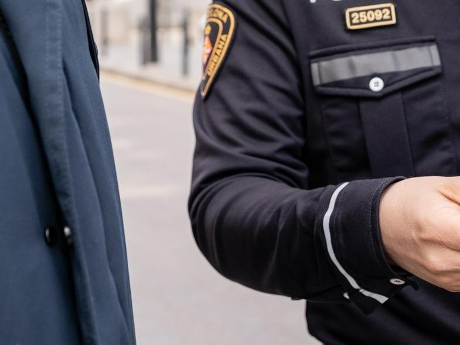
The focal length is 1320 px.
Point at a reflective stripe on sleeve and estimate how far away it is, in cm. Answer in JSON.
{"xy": [331, 250], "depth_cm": 113.4}
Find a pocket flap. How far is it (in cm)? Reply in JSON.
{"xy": [375, 68], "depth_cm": 128.4}
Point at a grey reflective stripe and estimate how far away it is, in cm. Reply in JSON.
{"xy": [375, 62], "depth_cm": 128.6}
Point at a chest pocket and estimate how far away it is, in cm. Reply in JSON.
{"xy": [383, 108], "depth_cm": 127.2}
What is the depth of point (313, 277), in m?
1.175
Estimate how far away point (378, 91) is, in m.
1.279
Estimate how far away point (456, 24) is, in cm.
128.3
